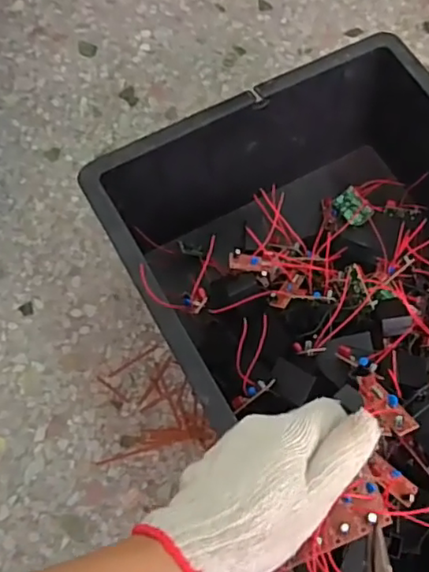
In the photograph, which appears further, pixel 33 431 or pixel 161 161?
pixel 33 431

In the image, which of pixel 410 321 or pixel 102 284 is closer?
pixel 410 321

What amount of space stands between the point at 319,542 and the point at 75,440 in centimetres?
39.3

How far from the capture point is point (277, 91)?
1.988 ft

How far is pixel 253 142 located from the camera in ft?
2.120

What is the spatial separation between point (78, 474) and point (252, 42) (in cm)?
63.1

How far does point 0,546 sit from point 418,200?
22.72 inches

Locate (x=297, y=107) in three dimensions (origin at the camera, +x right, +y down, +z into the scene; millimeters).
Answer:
(92, -188, 632)

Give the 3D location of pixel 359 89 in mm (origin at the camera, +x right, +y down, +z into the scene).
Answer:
(168, -222, 665)

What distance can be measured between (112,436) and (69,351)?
0.114 m

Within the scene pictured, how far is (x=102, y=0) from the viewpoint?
943mm

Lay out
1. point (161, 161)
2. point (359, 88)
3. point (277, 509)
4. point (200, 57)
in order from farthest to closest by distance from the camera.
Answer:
1. point (200, 57)
2. point (359, 88)
3. point (161, 161)
4. point (277, 509)

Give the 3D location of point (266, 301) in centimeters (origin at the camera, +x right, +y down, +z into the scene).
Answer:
(5.3, 1.6, 57.3)

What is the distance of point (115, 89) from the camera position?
861mm

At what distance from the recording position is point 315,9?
0.899 metres

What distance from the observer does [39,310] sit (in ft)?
2.397

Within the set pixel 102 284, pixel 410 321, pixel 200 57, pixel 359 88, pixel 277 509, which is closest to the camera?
pixel 277 509

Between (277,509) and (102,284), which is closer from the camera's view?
(277,509)

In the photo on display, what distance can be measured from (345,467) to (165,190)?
15.66 inches

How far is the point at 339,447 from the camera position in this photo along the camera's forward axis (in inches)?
12.77

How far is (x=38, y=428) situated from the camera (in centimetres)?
66.8

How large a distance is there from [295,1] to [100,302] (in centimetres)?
54.5

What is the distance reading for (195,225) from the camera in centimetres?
72.3
